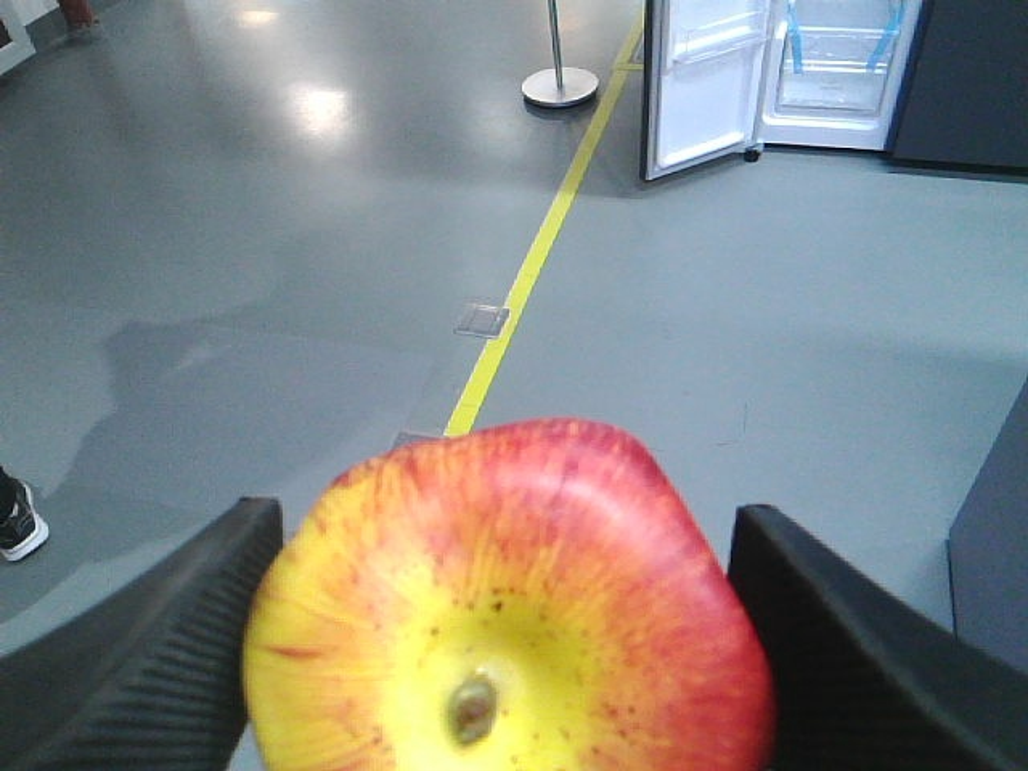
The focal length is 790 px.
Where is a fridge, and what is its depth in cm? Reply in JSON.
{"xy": [744, 76], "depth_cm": 219.0}
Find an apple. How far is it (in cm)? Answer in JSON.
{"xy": [505, 598], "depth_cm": 10.0}
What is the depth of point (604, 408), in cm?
172.1
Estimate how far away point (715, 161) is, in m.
2.425
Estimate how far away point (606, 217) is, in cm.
225.8
